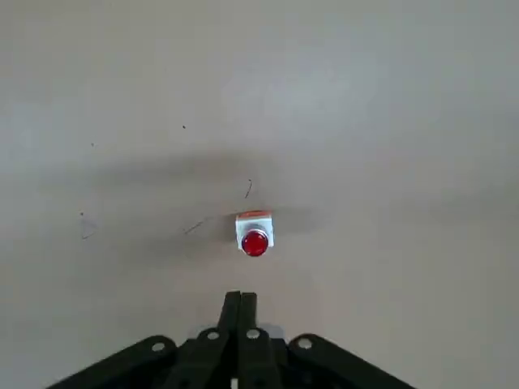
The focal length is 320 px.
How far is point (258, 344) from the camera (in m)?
0.102
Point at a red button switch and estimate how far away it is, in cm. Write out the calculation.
Location: (254, 242)
Endpoints: (242, 243), (268, 243)
Apparent span = 268 − 242 = 26 px
Physical span ≈ 2.4 cm
Depth = focal length × physical span ÷ apparent span = 320 × 2.4 ÷ 26 = 29.5 cm
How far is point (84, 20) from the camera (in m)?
0.318
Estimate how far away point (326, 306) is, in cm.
38.2
